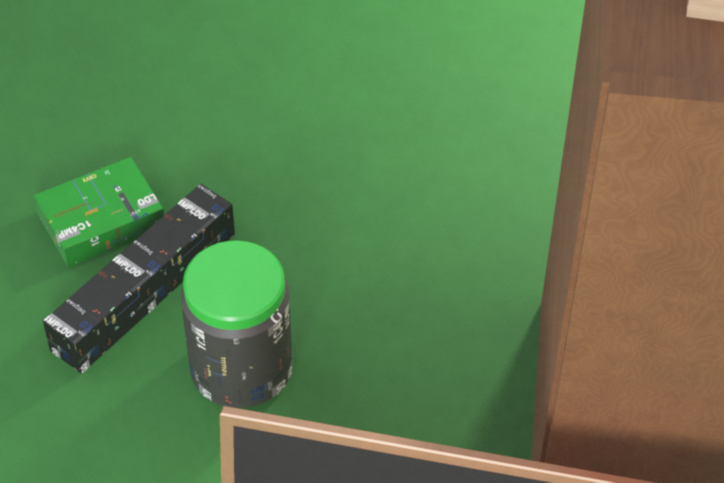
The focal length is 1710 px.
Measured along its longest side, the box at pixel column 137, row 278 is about 0.2 m.
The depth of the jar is 1.3 m.
